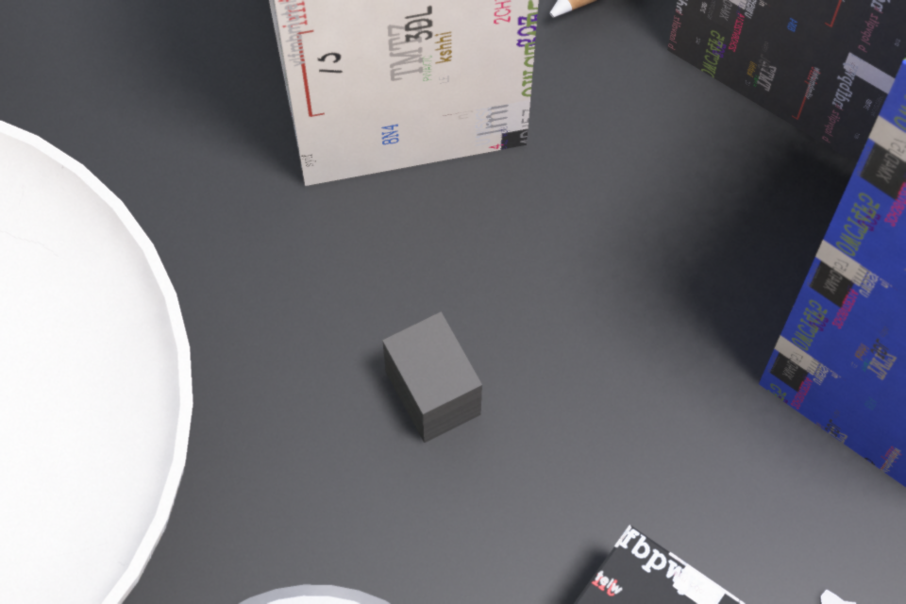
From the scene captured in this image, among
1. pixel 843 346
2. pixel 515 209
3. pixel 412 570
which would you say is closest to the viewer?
pixel 843 346

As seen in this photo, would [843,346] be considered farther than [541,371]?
No

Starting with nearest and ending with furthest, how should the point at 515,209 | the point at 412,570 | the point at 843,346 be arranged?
the point at 843,346 → the point at 412,570 → the point at 515,209

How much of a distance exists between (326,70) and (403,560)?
0.457ft

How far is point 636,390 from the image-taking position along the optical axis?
563mm

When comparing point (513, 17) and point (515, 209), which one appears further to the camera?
point (515, 209)

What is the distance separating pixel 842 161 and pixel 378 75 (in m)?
0.153

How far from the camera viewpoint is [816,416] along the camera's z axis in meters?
0.554

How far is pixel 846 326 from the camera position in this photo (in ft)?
1.622

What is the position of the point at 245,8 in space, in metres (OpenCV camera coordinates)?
(-0.066, -0.093, 0.611)

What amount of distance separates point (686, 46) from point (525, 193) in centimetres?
6.9

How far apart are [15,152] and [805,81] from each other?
0.756ft

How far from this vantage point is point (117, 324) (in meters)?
0.548

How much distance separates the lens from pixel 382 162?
1.913 feet

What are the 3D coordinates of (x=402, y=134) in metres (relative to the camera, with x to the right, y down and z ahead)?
(-0.015, -0.049, 0.568)

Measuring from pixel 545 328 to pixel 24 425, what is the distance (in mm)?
155

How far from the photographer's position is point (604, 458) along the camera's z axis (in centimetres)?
55.6

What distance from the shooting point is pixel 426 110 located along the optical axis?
1.829 feet

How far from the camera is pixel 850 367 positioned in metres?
0.512

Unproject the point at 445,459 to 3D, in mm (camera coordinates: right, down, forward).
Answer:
(-2, 45, 555)

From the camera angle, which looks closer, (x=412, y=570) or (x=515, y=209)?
(x=412, y=570)

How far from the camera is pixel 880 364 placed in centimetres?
49.9

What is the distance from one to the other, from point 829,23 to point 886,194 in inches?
4.77
